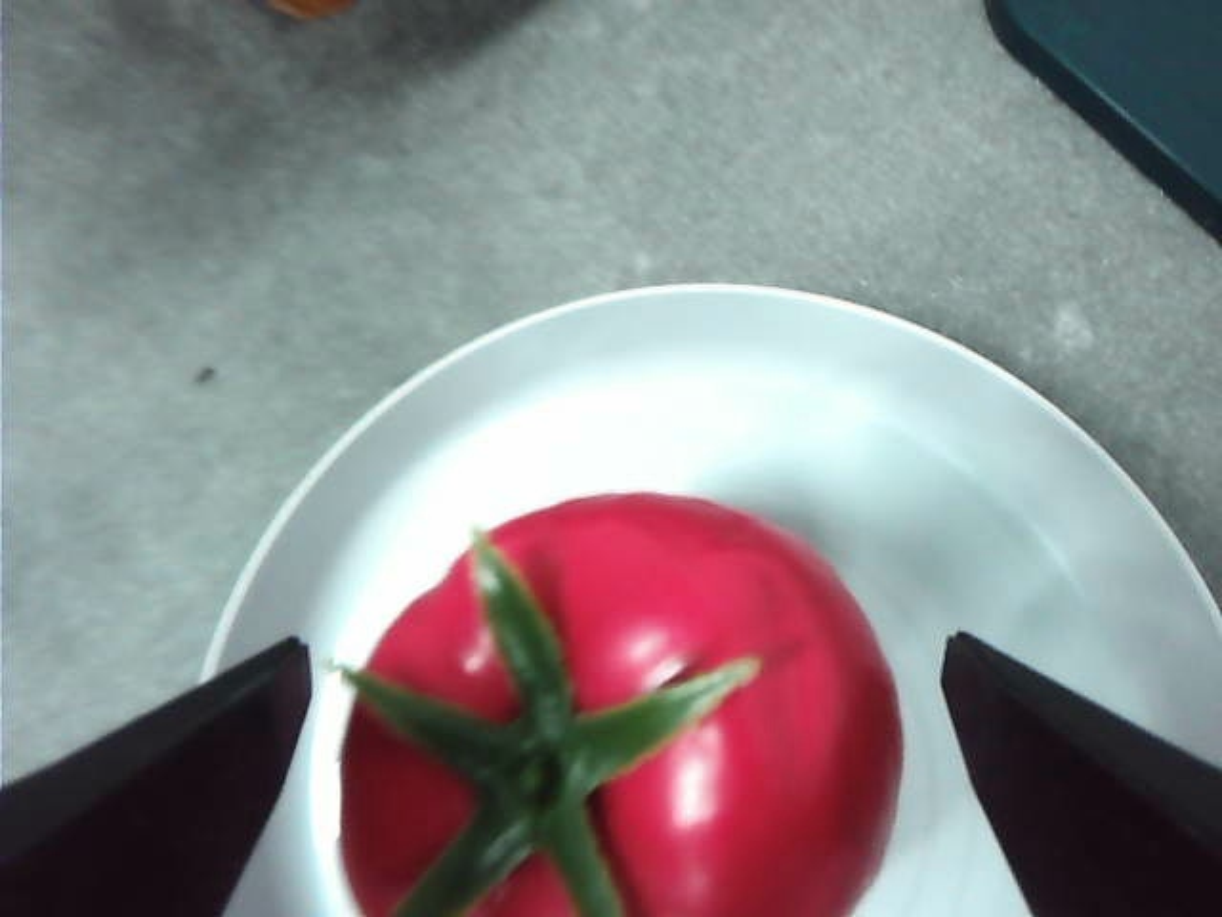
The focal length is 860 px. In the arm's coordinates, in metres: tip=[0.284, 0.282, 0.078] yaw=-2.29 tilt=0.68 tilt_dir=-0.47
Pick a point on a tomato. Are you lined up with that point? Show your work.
Tomato: at (760, 807)
Spot straight below the gripper: (633, 663)
Offset right in the image ≈ 0.018 m
Offset up in the image ≈ -0.016 m
Image right, in the arm's axes = (cos(yaw), sin(yaw)) = (cos(-2.29), sin(-2.29)) = (-0.659, -0.752)
Image up, in the arm's axes = (-sin(yaw), cos(yaw)) = (0.752, -0.659)
Move = offset right × image right + offset up × image up = 0.018 × (-0.659, -0.752) + (-0.016) × (0.752, -0.659) = (-0.024, -0.003) m
New position = tip + move = (0.284, 0.282) + (-0.024, -0.003) = (0.260, 0.279) m
Distance to move = √((-0.024)² + (-0.003)²) = 0.024 m
Lined up (within 0.02 m)? 0.024 ≥ 0.02, so no
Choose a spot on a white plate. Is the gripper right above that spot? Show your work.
White plate: at (961, 505)
Spot straight below the gripper: (633, 663)
Offset right in the image ≈ 0.055 m
Offset up in the image ≈ 0.032 m
Image right, in the arm's axes = (cos(yaw), sin(yaw)) = (cos(-2.29), sin(-2.29)) = (-0.659, -0.752)
Image up, in the arm's axes = (-sin(yaw), cos(yaw)) = (0.752, -0.659)
Move = offset right × image right + offset up × image up = 0.055 × (-0.659, -0.752) + 0.032 × (0.752, -0.659) = (-0.012, -0.062) m
New position = tip + move = (0.284, 0.282) + (-0.012, -0.062) = (0.272, 0.220) m
Distance to move = √((-0.012)² + (-0.062)²) = 0.063 m
Lined up (within 0.02 m)? 0.063 ≥ 0.02, so no
